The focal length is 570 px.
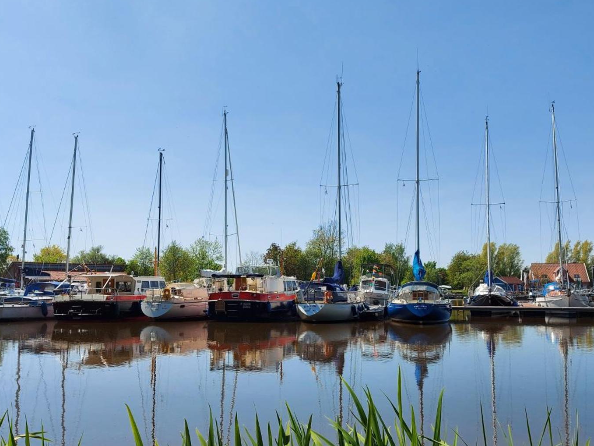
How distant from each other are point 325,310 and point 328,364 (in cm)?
1269

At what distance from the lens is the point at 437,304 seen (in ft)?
95.4

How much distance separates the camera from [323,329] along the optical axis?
27.9m

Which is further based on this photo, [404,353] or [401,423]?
[404,353]

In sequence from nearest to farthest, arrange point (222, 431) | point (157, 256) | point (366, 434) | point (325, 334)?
point (366, 434)
point (222, 431)
point (325, 334)
point (157, 256)

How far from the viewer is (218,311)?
30.2m

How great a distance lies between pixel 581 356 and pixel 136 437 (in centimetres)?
1839

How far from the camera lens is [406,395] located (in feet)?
38.3

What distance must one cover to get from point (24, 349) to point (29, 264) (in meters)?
56.3

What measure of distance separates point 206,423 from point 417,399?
444 centimetres

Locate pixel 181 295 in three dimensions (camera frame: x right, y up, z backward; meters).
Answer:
(-6.68, -4.25, -33.08)

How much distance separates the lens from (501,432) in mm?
8681

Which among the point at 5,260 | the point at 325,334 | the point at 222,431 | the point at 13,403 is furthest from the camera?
the point at 5,260

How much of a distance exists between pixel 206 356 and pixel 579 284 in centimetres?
5640

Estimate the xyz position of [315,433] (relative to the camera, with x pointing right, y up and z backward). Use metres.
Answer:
(0.11, -1.20, -3.21)

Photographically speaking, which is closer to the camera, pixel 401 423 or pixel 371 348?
pixel 401 423

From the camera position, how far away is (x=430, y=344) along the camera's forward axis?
2210cm

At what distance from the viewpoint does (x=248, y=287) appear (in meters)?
31.8

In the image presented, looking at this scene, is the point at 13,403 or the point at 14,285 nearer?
the point at 13,403

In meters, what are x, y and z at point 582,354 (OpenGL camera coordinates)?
(9.50, -4.37, -18.44)

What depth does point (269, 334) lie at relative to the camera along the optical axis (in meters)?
25.6

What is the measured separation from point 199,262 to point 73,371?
4954 centimetres

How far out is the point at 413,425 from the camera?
2.82 metres
